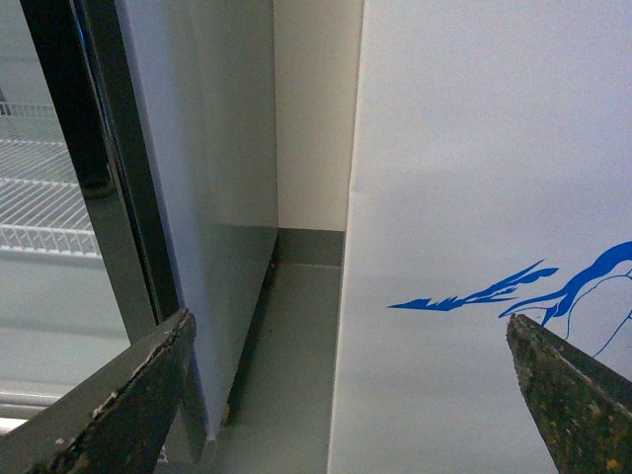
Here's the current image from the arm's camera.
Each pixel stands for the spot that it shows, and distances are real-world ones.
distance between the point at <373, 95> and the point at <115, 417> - 0.193 m
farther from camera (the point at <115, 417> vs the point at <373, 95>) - the point at <373, 95>
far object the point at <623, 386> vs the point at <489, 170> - the point at <489, 170>
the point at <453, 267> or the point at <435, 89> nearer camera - the point at <435, 89>
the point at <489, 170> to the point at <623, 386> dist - 0.180 m
